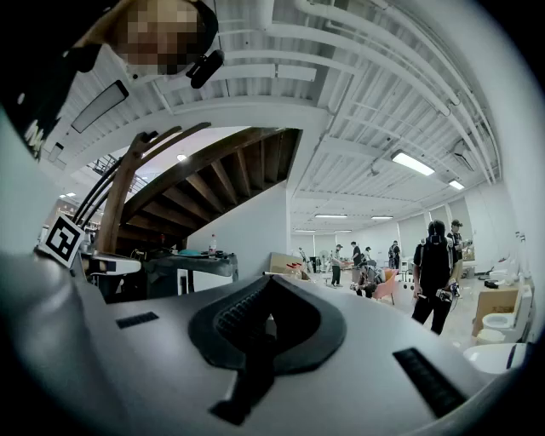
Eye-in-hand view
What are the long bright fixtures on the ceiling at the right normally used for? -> Lighting the room
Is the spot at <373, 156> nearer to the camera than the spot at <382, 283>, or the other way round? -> the spot at <373, 156>
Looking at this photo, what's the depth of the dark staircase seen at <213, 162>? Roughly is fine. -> roughly 1.0 metres
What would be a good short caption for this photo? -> Fisheye view of a busy white-walled workspace
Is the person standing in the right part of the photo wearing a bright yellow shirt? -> No, that person is dressed in dark clothes.
